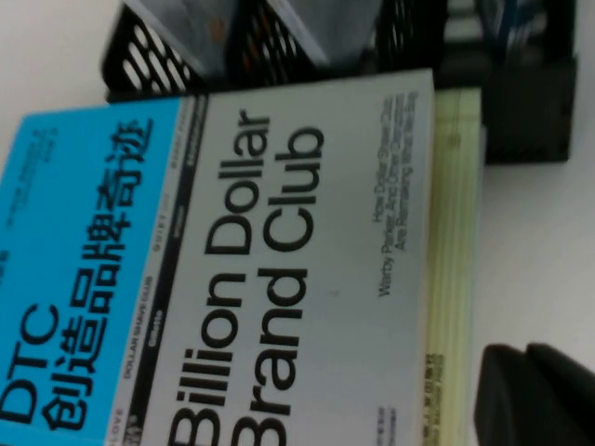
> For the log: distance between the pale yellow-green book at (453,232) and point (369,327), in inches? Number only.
2.3
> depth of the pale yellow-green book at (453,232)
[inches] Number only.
9.3
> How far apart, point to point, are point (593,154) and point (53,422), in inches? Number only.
11.8
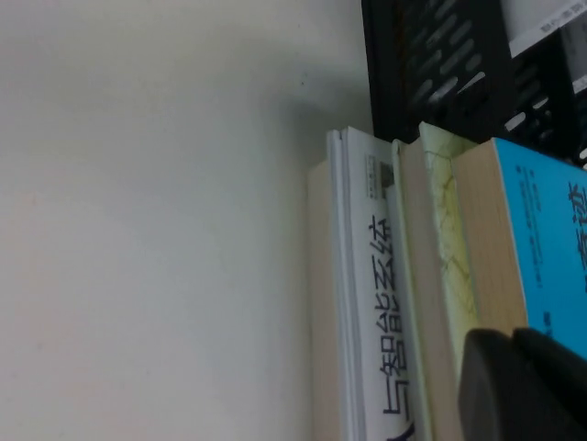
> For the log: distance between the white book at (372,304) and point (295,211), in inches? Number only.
3.0
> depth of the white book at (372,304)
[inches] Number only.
11.0
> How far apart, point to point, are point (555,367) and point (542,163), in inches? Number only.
9.8
